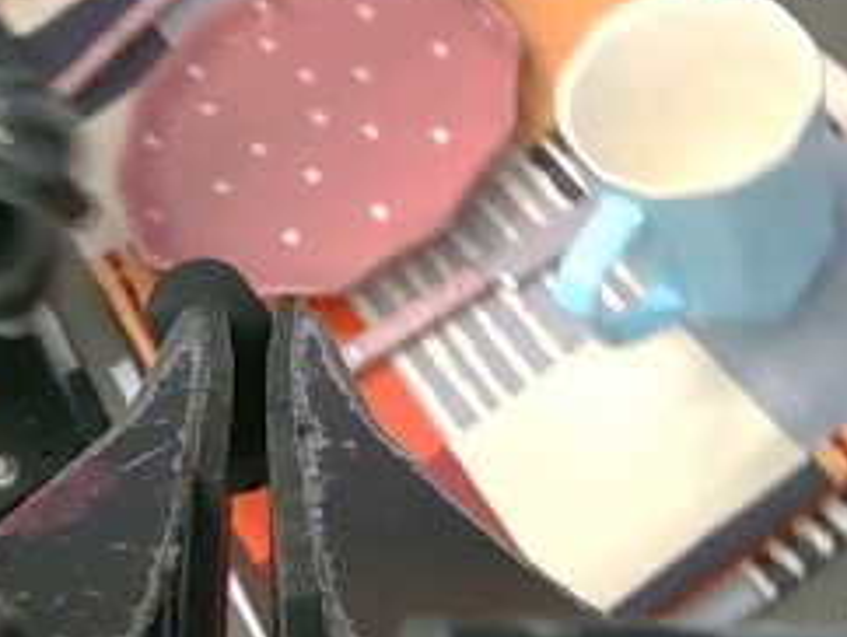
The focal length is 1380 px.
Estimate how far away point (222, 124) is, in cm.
65.5
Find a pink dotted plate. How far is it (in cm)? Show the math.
Location: (330, 117)
Edge pixels: (135, 244), (501, 11)
Size in pixels = sqrt((501 - 135)^2 + (244 - 11)^2) = 434 px
Actual size ≈ 19.5 cm
Depth = focal length * actual size / size in pixels = 1380 * 19.5 / 434 = 62.0 cm
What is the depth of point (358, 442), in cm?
10.5
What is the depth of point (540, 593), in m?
0.078
